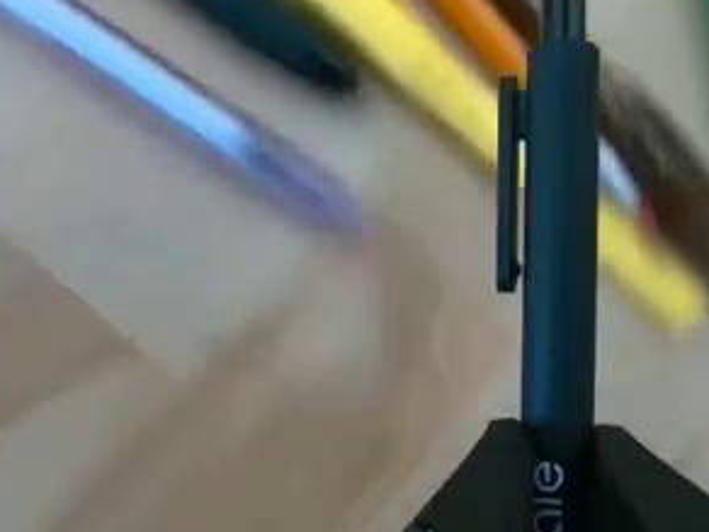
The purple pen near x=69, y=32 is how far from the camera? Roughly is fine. 0.15 meters.
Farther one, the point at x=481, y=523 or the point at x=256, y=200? The point at x=256, y=200.
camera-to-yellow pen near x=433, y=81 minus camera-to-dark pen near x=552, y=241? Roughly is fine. 0.06 meters.
